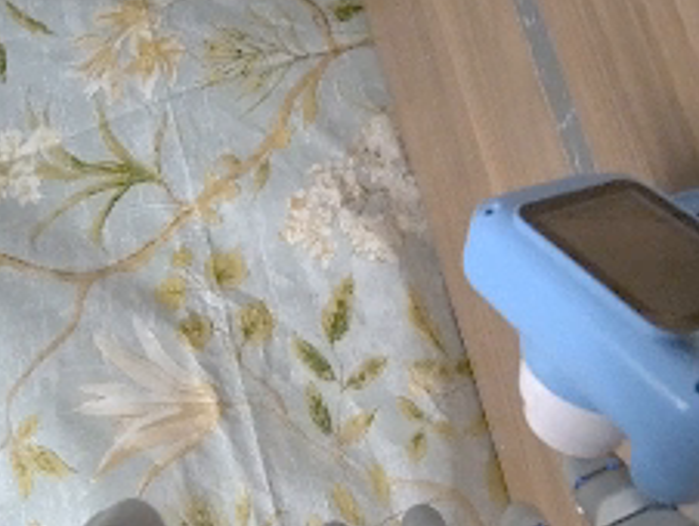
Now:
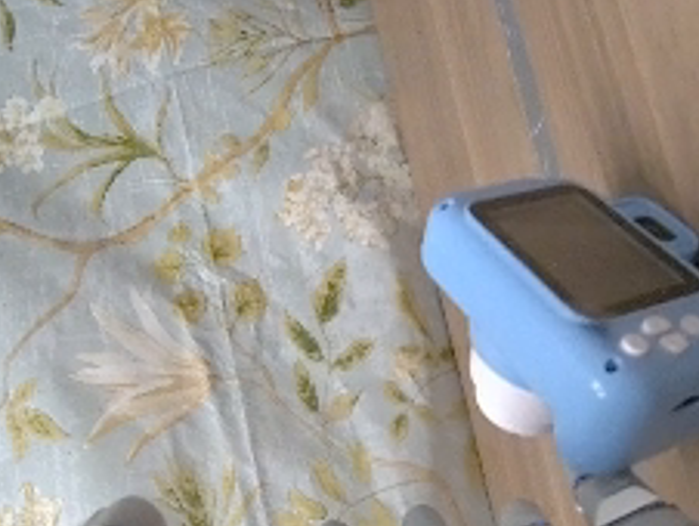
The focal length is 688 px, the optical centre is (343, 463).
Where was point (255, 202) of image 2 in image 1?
[257, 222]
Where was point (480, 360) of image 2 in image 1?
[534, 378]
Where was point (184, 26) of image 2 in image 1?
[178, 48]
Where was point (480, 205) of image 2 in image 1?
[529, 209]
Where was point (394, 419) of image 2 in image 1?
[411, 437]
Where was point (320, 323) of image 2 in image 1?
[330, 342]
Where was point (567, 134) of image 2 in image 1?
[602, 125]
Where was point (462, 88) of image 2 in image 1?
[474, 89]
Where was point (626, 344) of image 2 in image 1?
out of view
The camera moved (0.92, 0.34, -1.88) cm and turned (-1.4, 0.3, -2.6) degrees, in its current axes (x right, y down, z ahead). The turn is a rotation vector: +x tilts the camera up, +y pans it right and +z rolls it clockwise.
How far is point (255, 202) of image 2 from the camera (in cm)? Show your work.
Same point in image 1: (257, 222)
Lens distortion: small, but non-square pixels can throw off triangulation
Depth ≈ 53.5 cm
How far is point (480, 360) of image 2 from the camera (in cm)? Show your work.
Same point in image 1: (534, 378)
Lens distortion: small, but non-square pixels can throw off triangulation
Depth ≈ 18.9 cm
